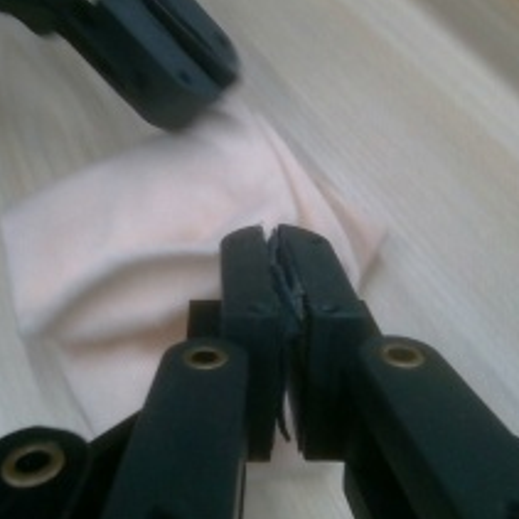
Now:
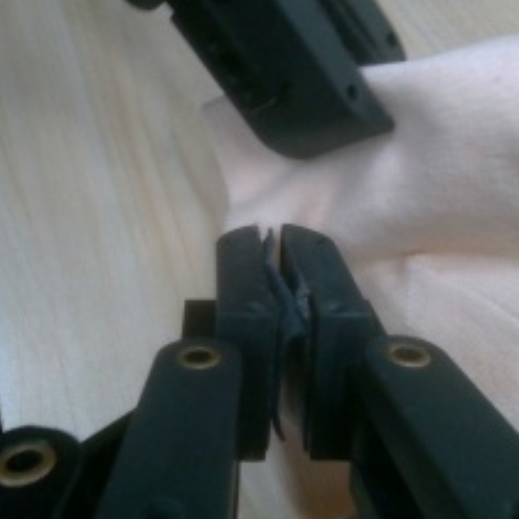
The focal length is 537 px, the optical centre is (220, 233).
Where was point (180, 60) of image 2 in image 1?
[42, 82]
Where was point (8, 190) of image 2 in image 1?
out of view
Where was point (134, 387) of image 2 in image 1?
[5, 307]
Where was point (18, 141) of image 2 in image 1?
out of view
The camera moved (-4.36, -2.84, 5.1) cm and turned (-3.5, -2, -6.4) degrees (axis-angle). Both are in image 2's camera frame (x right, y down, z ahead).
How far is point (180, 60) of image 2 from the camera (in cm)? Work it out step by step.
In image 1: (42, 82)
Lens distortion: small
Without the rotation = (42, 82) rotated by (3.5, 2, 6.4) degrees = (79, 30)
Shift in x = 79 - 180 = -101 px
Pixels from centre = 79 - 220 = -141 px
Depth = (focal length * move right - pixels from centre * move ahead) / shift = (537 * (-4.36) - (-141) * 5.1) / (-101) = (-2341.32 - (-719.1)) / (-101) = -1622.22 / (-101) = 16.1 cm
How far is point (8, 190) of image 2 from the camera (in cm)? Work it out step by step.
In image 1: out of view, so can't triangulate
Depth ≈ 14.6 cm
